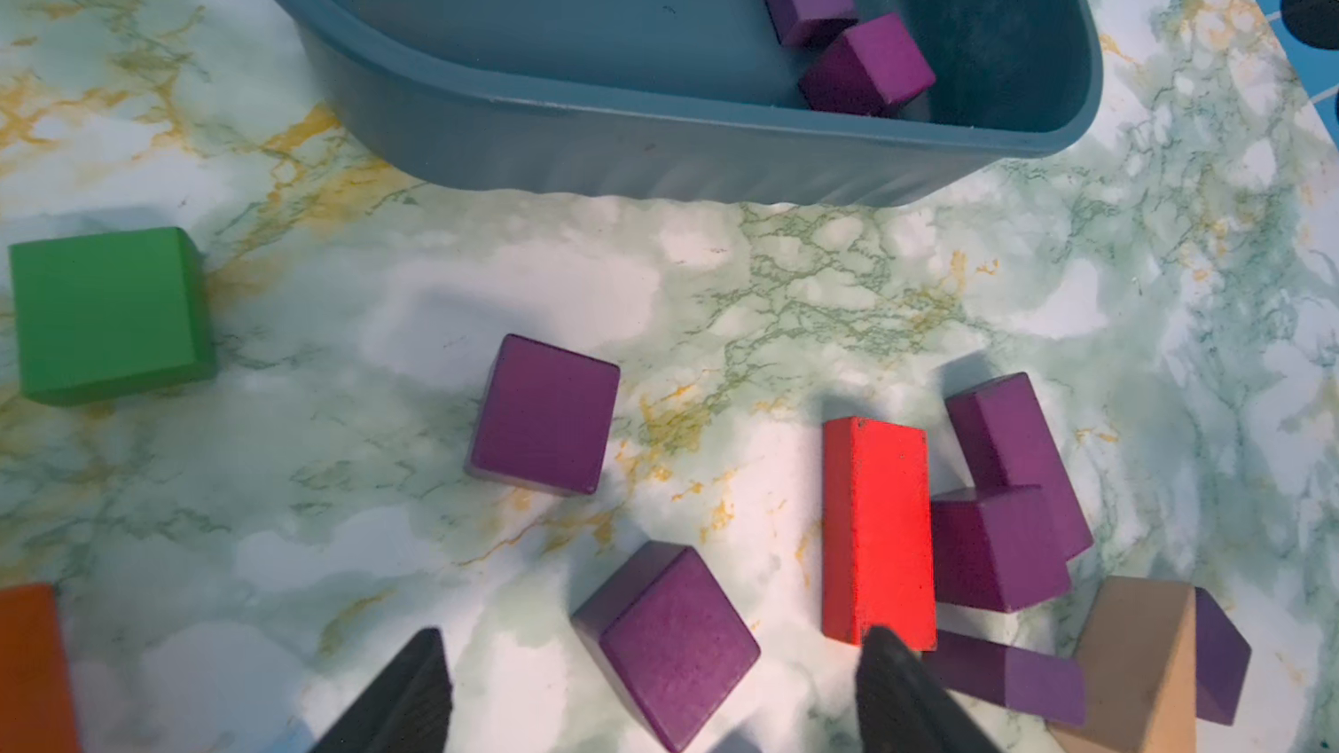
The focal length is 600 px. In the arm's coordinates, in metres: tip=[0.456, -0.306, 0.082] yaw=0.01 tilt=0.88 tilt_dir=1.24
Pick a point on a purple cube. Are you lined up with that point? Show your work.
Purple cube: pixel (670, 653)
Spot straight below the gripper: (546, 614)
Gap right in the picture: about 0.022 m
Gap up in the picture: about -0.005 m
Picture right, in the arm's axes = (cos(yaw), sin(yaw)) = (cos(0.01), sin(0.01)) = (1.000, 0.010)
Picture up, in the arm's axes = (-sin(yaw), cos(yaw)) = (-0.010, 1.000)
Move = gap right * picture right + gap up * picture up = 0.022 * (1.000, 0.010) + (-0.005) * (-0.010, 1.000) = (0.022, -0.005) m
Target = tip + move = (0.456, -0.306) + (0.022, -0.005) = (0.478, -0.311) m
Distance to move = sqrt(0.022^2 + (-0.005)^2) = 0.023 m
Lined up (within 0.02 m)? 0.023 >= 0.02, so no
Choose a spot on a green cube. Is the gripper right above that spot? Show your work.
Green cube: pixel (108, 312)
Spot straight below the gripper: (546, 614)
Gap right in the picture: about -0.100 m
Gap up in the picture: about 0.060 m
Picture right, in the arm's axes = (cos(yaw), sin(yaw)) = (cos(0.01), sin(0.01)) = (1.000, 0.010)
Picture up, in the arm's axes = (-sin(yaw), cos(yaw)) = (-0.010, 1.000)
Move = gap right * picture right + gap up * picture up = -0.100 * (1.000, 0.010) + 0.060 * (-0.010, 1.000) = (-0.101, 0.059) m
Target = tip + move = (0.456, -0.306) + (-0.101, 0.059) = (0.355, -0.247) m
Distance to move = sqrt((-0.101)^2 + 0.059^2) = 0.117 m
Lined up (within 0.02 m)? 0.117 >= 0.02, so no
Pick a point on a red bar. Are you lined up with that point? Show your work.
Red bar: pixel (877, 530)
Spot straight below the gripper: (546, 614)
Gap right in the picture: about 0.094 m
Gap up in the picture: about 0.020 m
Picture right, in the arm's axes = (cos(yaw), sin(yaw)) = (cos(0.01), sin(0.01)) = (1.000, 0.010)
Picture up, in the arm's axes = (-sin(yaw), cos(yaw)) = (-0.010, 1.000)
Move = gap right * picture right + gap up * picture up = 0.094 * (1.000, 0.010) + 0.020 * (-0.010, 1.000) = (0.094, 0.021) m
Target = tip + move = (0.456, -0.306) + (0.094, 0.021) = (0.550, -0.285) m
Distance to move = sqrt(0.094^2 + 0.021^2) = 0.096 m
Lined up (within 0.02 m)? 0.096 >= 0.02, so no
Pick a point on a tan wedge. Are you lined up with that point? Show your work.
Tan wedge: pixel (1145, 707)
Spot straight below the gripper: (546, 614)
Gap right in the picture: about 0.178 m
Gap up in the picture: about -0.029 m
Picture right, in the arm's axes = (cos(yaw), sin(yaw)) = (cos(0.01), sin(0.01)) = (1.000, 0.010)
Picture up, in the arm's axes = (-sin(yaw), cos(yaw)) = (-0.010, 1.000)
Move = gap right * picture right + gap up * picture up = 0.178 * (1.000, 0.010) + (-0.029) * (-0.010, 1.000) = (0.178, -0.027) m
Target = tip + move = (0.456, -0.306) + (0.178, -0.027) = (0.634, -0.333) m
Distance to move = sqrt(0.178^2 + (-0.027)^2) = 0.180 m
Lined up (within 0.02 m)? 0.180 >= 0.02, so no
